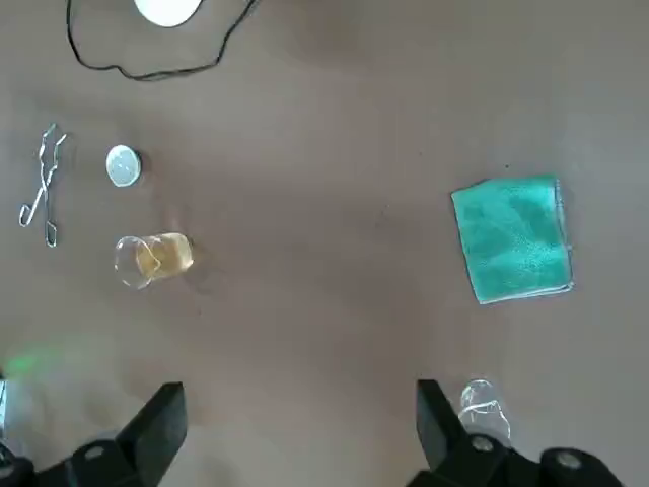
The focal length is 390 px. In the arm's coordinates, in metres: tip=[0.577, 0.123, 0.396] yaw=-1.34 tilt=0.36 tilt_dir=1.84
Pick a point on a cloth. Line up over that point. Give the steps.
Cloth: at (514, 239)
Spot straight below the gripper: (426, 249)
Offset right in the image ≈ 0.105 m
Offset up in the image ≈ 0.018 m
Image right, in the arm's axes = (cos(yaw), sin(yaw)) = (cos(-1.34), sin(-1.34)) = (0.229, -0.973)
Image up, in the arm's axes = (-sin(yaw), cos(yaw)) = (0.973, 0.229)
Move = offset right * image right + offset up * image up = 0.105 * (0.229, -0.973) + 0.018 * (0.973, 0.229) = (0.042, -0.098) m
New position = tip + move = (0.577, 0.123) + (0.042, -0.098) = (0.619, 0.025) m
Length of the move = sqrt(0.042^2 + (-0.098)^2) = 0.107 m
Lined up already (within 0.02 m)? 0.107 >= 0.02, so no
